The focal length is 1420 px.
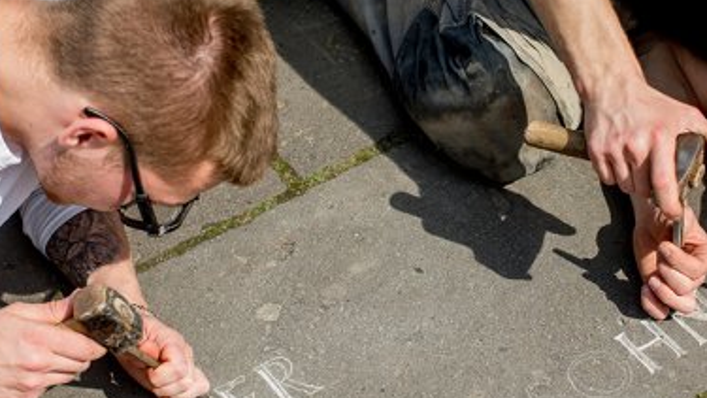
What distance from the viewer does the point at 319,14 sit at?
12.3ft

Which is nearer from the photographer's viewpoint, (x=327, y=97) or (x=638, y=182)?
(x=638, y=182)

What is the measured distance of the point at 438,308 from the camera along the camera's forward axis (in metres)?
3.10

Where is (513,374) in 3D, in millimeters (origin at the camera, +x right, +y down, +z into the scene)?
(336, 368, 2983)

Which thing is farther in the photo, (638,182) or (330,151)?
(330,151)

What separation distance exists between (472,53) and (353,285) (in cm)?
59

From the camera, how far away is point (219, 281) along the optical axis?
3134 mm

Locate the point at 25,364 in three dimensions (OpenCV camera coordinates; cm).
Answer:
(-57, 29, 256)

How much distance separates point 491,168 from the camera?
328cm

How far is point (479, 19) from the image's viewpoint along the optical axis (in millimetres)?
3313

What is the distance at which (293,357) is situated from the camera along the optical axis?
3.00 m

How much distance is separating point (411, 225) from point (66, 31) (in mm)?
1098

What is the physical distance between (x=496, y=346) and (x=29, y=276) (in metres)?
1.02

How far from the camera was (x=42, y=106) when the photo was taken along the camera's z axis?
242 centimetres

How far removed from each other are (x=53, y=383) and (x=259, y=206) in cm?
80

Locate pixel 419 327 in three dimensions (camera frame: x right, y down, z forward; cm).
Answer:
(14, 28, 306)

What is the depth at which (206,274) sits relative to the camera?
3149mm

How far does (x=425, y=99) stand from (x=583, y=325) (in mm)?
630

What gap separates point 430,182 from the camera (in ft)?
11.0

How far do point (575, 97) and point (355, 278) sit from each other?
0.67 metres

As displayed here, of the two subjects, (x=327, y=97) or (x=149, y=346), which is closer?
(x=149, y=346)
